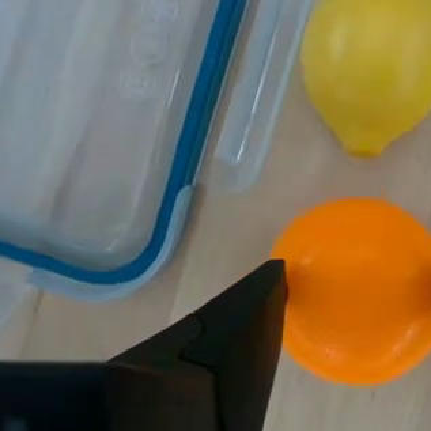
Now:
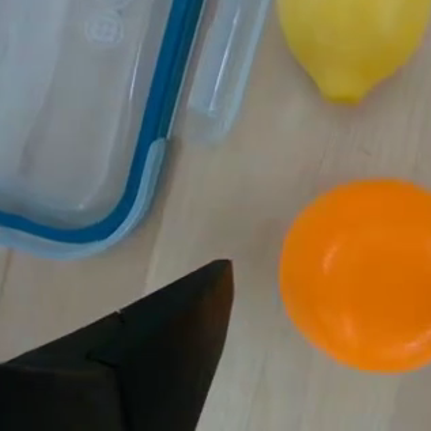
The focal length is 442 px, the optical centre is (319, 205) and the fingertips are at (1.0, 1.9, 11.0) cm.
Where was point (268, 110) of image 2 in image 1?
[291, 161]
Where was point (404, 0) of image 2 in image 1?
[422, 63]
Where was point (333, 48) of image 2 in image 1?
[354, 105]
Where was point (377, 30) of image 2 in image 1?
[395, 90]
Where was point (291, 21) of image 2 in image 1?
[314, 79]
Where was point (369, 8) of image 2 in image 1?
[388, 70]
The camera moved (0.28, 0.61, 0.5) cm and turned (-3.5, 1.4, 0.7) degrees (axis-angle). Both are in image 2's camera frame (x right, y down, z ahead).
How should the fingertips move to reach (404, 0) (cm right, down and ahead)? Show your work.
Same point in image 1: (422, 63)
Lens distortion: small
With the camera's turn undone = (422, 63) rotated by (3.5, -1.4, -0.7) degrees = (411, 32)
Shift in y = 32 − 0 = 32 px
Pixels from centre = 32 − 205 = -173 px
Depth = (focal length × move down − pixels from centre × move ahead) / shift = (442 × 0.61 − (-173) × 0.5) / 32 = (269.62 − (-86.5)) / 32 = 356.12 / 32 = 11.1 cm
Right of the camera = (x − centre x) × depth / focal length = (404 − 319) × 11.1 / 442 = 2.1 cm
Down from the camera = (y − centre y) × depth / focal length = (0 − 205) × 11.1 / 442 = -5.1 cm
Offset = (right, down, depth) − fingertips = (2.1, -5.1, 11.1) − (1.0, 1.9, 11.0) = (1.1, -7.0, 0.1) cm
If I closed now, would that point be between the fingertips? no
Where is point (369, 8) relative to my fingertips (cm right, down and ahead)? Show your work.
Same point in image 1: (388, 70)
Lens distortion: small
With the camera's turn undone = (388, 70) rotated by (3.5, -1.4, -0.7) degrees = (376, 40)
Shift in y = 40 − 8 = 32 px
Pixels from centre = 40 − 205 = -165 px
Depth = (focal length × move down − pixels from centre × move ahead) / shift = (442 × 0.61 − (-165) × 0.5) / 32 = (269.62 − (-82.5)) / 32 = 352.12 / 32 = 11.0 cm
Right of the camera = (x − centre x) × depth / focal length = (369 − 319) × 11.0 / 442 = 1.2 cm
Down from the camera = (y − centre y) × depth / focal length = (8 − 205) × 11.0 / 442 = -4.9 cm
Offset = (right, down, depth) − fingertips = (1.2, -4.9, 11.0) − (1.0, 1.9, 11.0) = (0.2, -6.8, 0.0) cm
If I closed now, would that point be between the fingertips? no
